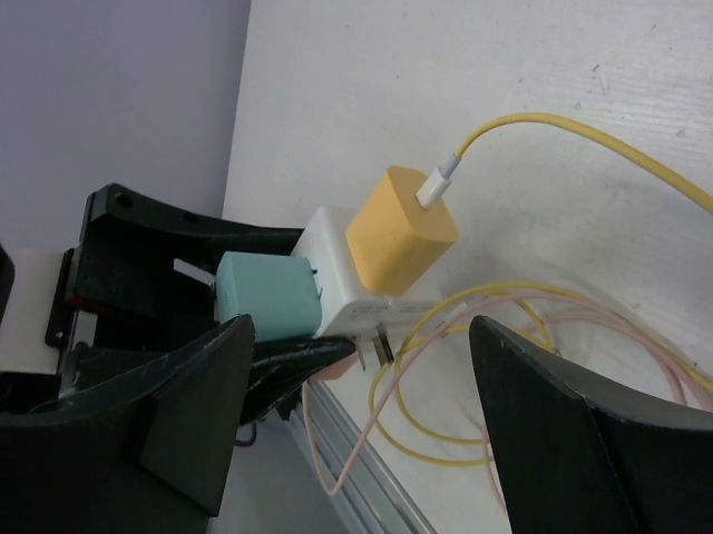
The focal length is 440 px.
Measured horizontally, which is nearer the left border of the photo: the yellow plug near 397,238 or the teal plug near 271,288? Answer: The teal plug.
If this image were shown on a transparent display and viewed from its back, is the teal plug near 271,288 to the left or right of the yellow plug near 397,238? Answer: Right.
